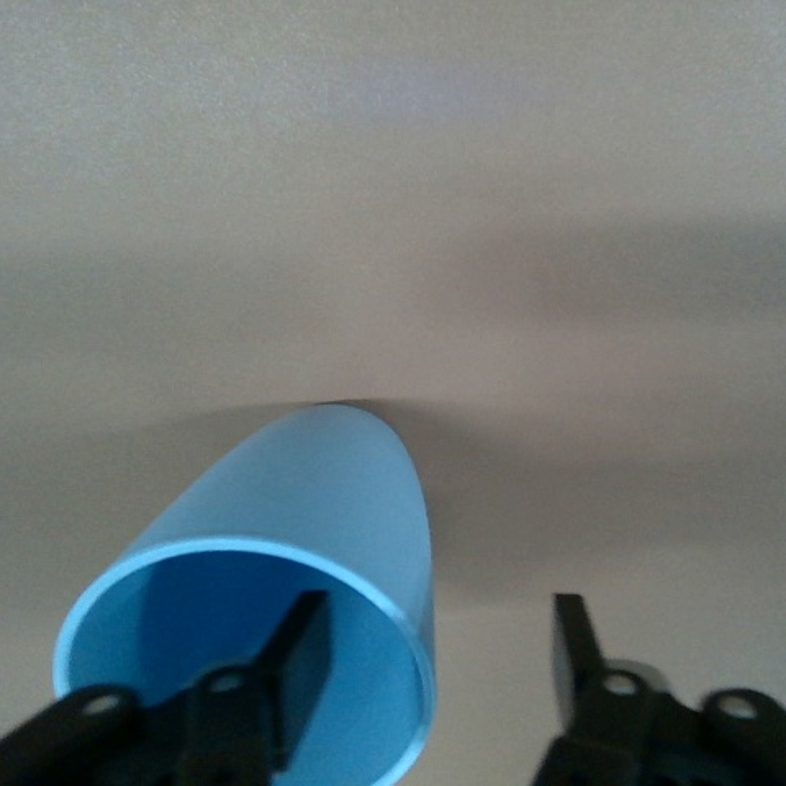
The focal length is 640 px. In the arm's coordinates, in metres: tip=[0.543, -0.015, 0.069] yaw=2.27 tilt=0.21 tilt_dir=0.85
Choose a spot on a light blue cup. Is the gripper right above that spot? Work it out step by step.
Light blue cup: pixel (311, 510)
Where the gripper would land: (445, 626)
Error right in the picture ≈ -0.027 m
Error up in the picture ≈ 0.042 m
Picture right, in the arm's axes = (cos(yaw), sin(yaw)) = (cos(2.27), sin(2.27)) = (-0.644, 0.765)
Picture up, in the arm's axes = (-sin(yaw), cos(yaw)) = (-0.765, -0.644)
Move = error right × picture right + error up × picture up = -0.027 × (-0.644, 0.765) + 0.042 × (-0.765, -0.644) = (-0.015, -0.048) m
Goal = tip + move = (0.543, -0.015) + (-0.015, -0.048) = (0.528, -0.063) m
Length of the move = √((-0.015)² + (-0.048)²) = 0.050 m
Lined up (within 0.02 m)? 0.050 ≥ 0.02, so no
